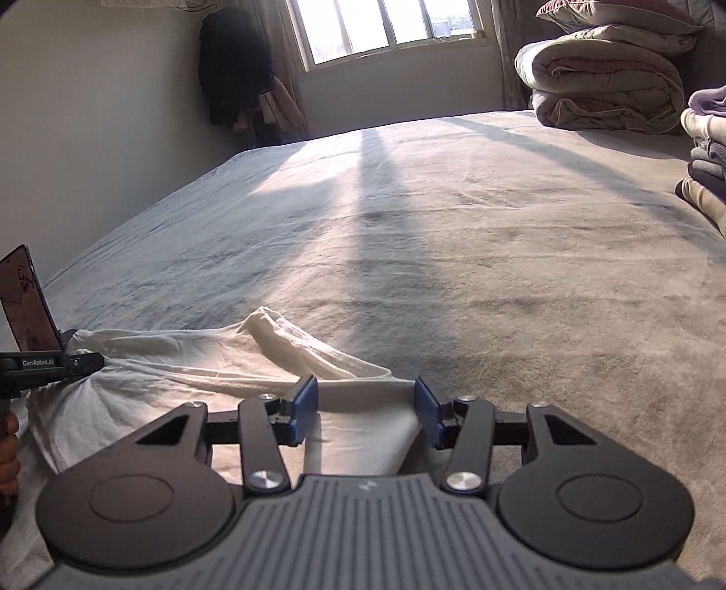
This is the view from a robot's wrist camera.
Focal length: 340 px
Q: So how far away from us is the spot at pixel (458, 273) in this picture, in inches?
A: Estimated at 10.0 inches.
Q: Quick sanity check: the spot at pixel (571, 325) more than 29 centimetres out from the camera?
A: no
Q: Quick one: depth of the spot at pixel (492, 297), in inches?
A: I'd say 8.7 inches.
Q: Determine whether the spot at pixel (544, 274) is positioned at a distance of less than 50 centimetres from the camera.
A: yes
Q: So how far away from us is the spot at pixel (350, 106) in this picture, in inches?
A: Around 88.7 inches.
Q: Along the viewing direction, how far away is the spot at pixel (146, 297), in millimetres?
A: Its depth is about 369 millimetres.
